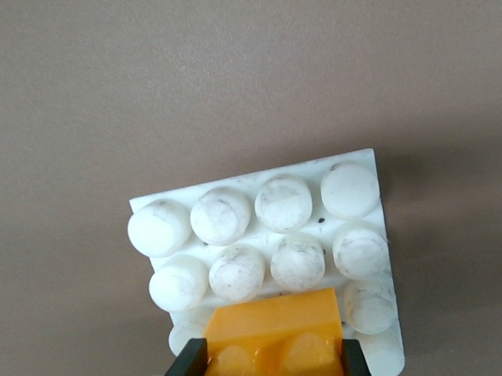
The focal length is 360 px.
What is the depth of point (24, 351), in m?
0.225
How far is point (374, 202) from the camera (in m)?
0.169
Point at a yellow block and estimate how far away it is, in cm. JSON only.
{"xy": [276, 346], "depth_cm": 15.5}
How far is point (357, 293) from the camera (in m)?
0.185
